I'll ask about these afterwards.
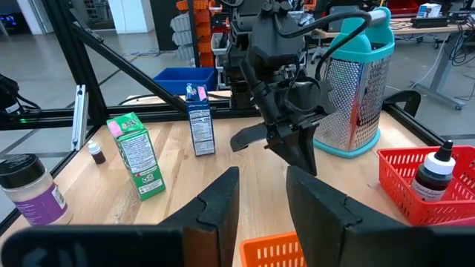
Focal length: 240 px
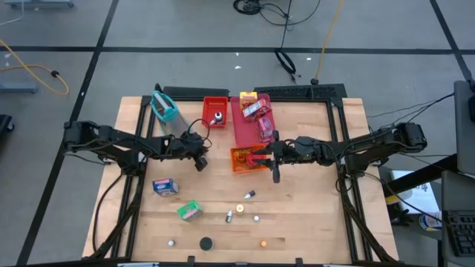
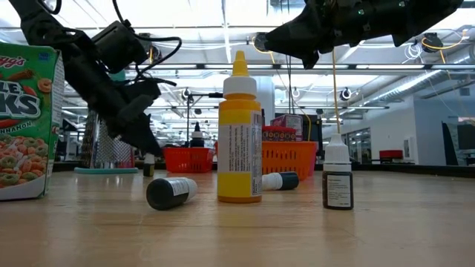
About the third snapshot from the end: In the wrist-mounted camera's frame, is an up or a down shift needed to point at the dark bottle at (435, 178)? Down
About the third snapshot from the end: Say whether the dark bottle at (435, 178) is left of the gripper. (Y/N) N
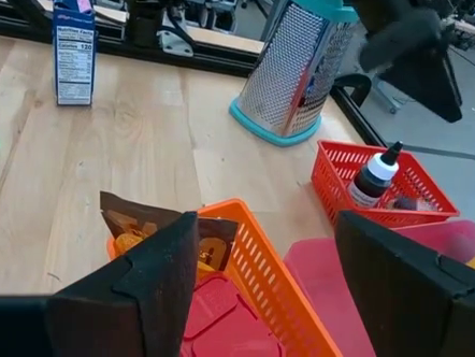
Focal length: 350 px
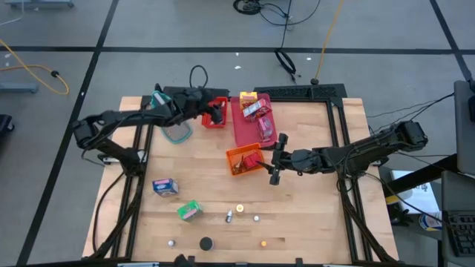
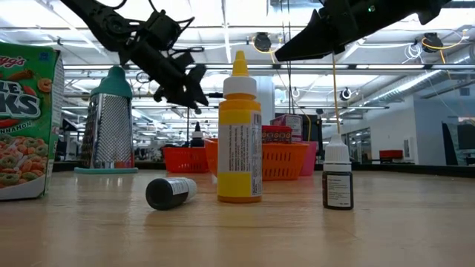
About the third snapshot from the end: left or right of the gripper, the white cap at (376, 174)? Right
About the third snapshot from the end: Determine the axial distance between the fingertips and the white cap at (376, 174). 23 centimeters
